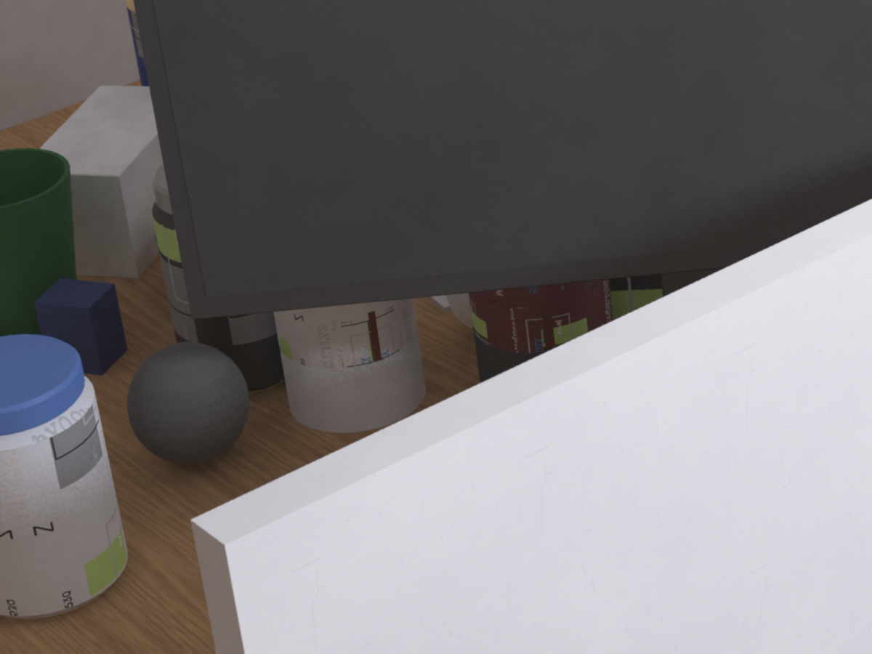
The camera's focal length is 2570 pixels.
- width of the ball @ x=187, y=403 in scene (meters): 0.06
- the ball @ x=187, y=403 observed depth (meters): 1.34
